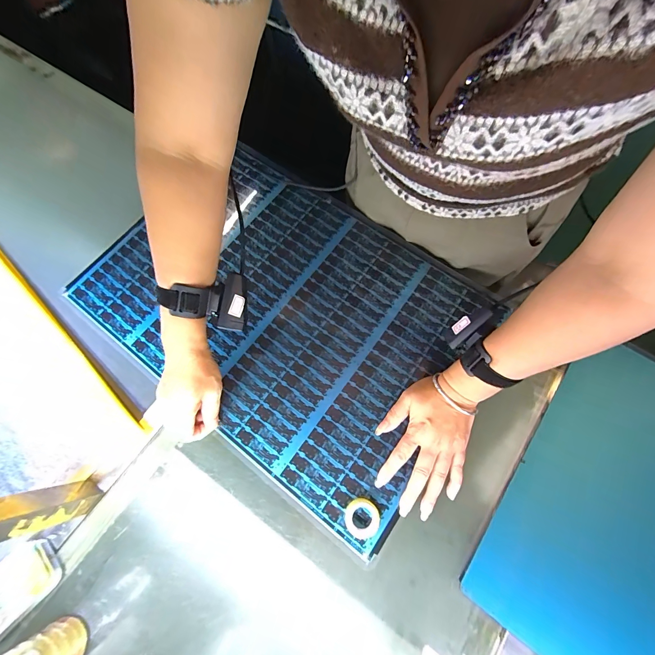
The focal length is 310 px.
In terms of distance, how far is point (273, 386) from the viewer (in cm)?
43.5

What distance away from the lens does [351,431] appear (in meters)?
0.414

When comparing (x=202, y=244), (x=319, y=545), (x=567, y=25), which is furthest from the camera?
(x=319, y=545)

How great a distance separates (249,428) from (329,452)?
11.3 centimetres

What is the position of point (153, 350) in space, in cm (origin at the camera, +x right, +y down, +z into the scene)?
(-26.0, 3.5, 45.8)

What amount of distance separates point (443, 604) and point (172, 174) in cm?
54.8

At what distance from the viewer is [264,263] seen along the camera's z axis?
50.0 centimetres

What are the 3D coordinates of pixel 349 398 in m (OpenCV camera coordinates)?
(0.031, 0.100, 0.428)

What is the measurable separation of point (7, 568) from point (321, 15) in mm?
616

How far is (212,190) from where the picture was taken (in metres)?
0.324

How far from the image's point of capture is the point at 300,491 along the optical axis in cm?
39.1

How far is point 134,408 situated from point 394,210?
18.30 inches

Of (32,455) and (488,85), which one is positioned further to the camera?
(32,455)

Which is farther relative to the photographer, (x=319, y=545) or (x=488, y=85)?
(x=319, y=545)

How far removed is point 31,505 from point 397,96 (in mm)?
494

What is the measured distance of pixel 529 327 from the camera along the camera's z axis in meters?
0.286

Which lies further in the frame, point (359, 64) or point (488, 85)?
point (359, 64)

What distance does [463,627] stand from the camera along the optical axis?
0.352 metres

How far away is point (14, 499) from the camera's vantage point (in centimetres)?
29.9

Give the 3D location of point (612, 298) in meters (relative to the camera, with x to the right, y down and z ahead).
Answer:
(0.207, -0.021, 0.222)

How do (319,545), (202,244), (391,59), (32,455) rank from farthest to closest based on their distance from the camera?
1. (32,455)
2. (319,545)
3. (202,244)
4. (391,59)

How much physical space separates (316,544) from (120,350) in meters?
0.389

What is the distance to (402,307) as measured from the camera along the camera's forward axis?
47.4 cm
